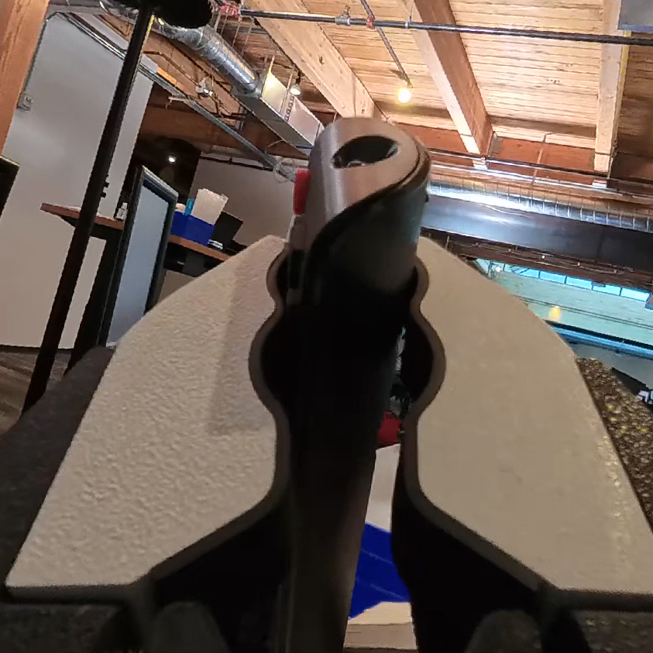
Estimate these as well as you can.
Guess how far the surface at (647, 506) is from the lens. Roughly is fine.
0.07 m
Note to self: check how much farther the surface at (347, 249) is from the camera than the surface at (543, 561). Roughly is fine.
0.03 m
Please estimate how far the black remote located at (357, 249) lies from the surface at (201, 378). Roughly is fine.
0.03 m
Distance of the surface at (167, 414) from the lens? Roughly is fine.
0.08 m
The surface at (647, 506) and the surface at (347, 249): distance? Roughly is fine.
0.06 m
Depth to the black remote located at (357, 249), please. Roughly is fine.
0.10 m
For this image, determine the depth of the surface at (201, 378). Roughly is fine.
0.09 m
I'd like to know the distance between the surface at (543, 561) and the surface at (167, 414). Roughly is fine.
0.05 m
